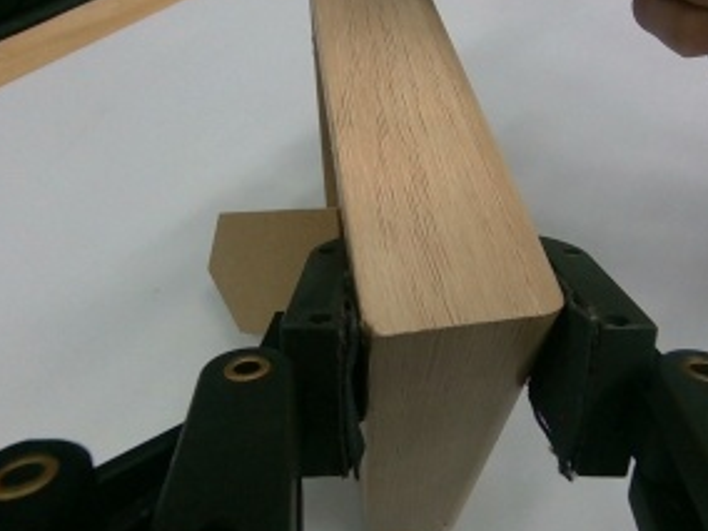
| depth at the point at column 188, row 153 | 0.279 meters |
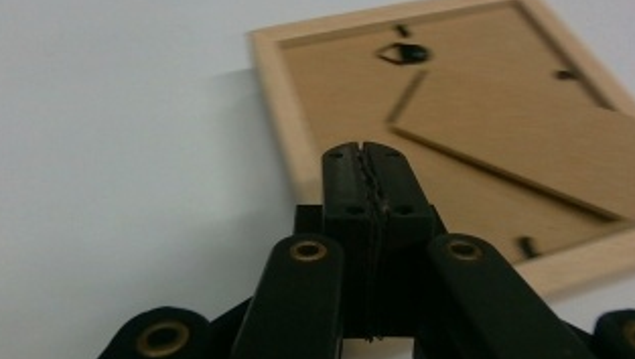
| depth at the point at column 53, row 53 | 0.191 meters |
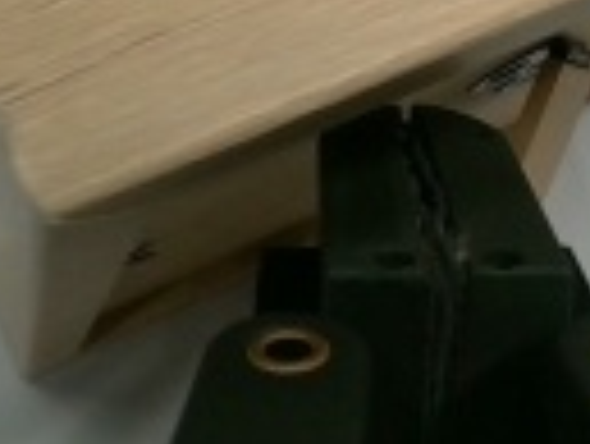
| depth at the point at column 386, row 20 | 0.082 meters |
